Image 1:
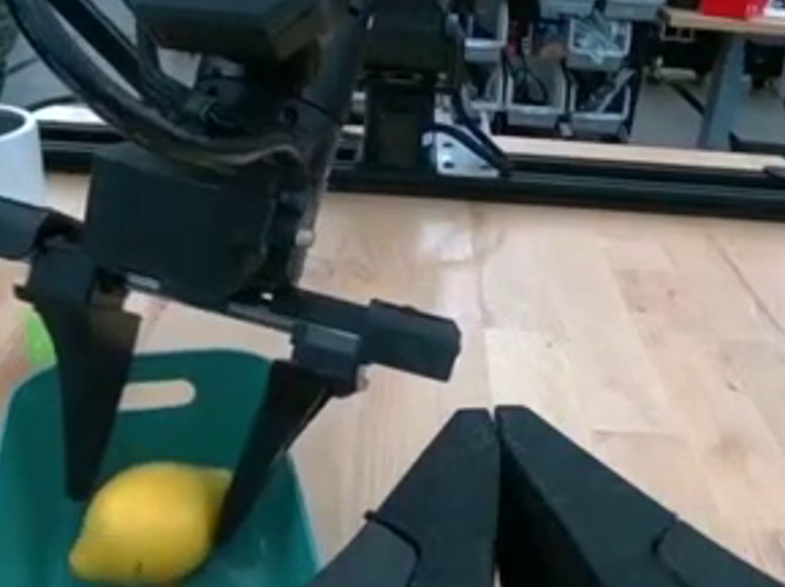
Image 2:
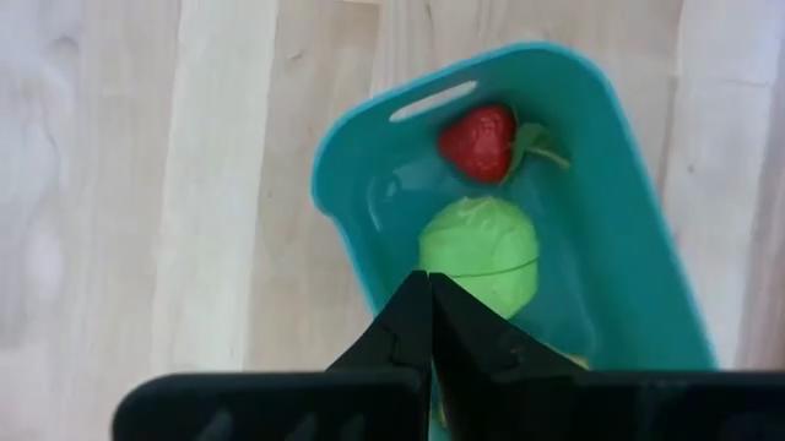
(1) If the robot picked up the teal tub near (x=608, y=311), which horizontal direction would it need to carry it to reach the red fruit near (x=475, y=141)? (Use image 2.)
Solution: Left.
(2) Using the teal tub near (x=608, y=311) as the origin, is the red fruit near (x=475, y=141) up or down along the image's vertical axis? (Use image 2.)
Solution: Up.
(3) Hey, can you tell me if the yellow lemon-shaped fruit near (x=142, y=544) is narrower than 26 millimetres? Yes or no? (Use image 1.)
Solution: No.
